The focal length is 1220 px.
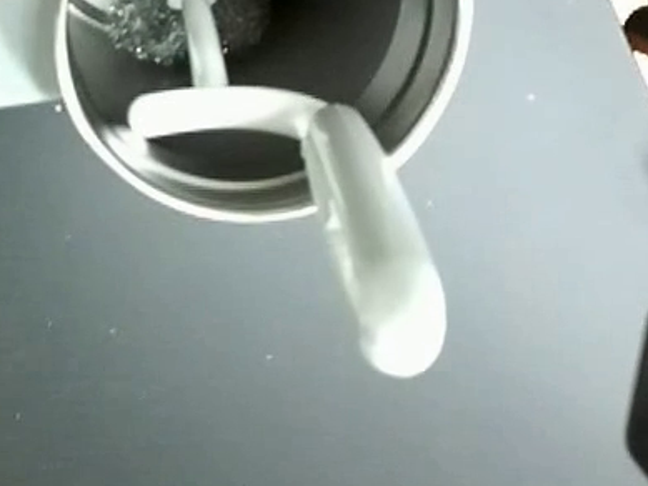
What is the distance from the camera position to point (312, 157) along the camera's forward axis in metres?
0.247

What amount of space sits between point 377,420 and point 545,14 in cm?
18.9

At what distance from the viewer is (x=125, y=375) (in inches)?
20.70

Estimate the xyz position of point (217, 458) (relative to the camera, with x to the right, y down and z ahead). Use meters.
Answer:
(-0.049, 0.097, 0.551)

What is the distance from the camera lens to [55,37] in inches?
9.45

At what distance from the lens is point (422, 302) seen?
0.187m

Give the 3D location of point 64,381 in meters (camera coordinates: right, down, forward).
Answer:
(-0.112, 0.061, 0.520)

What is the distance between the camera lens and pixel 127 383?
52.7 cm

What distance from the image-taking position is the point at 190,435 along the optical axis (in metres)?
0.544

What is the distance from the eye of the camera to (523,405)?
0.576 meters

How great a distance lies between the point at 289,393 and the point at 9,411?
123mm

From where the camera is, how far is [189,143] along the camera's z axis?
289 millimetres

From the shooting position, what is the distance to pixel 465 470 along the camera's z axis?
0.582m

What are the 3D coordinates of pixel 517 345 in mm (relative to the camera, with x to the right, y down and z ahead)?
(81, 45, 564)
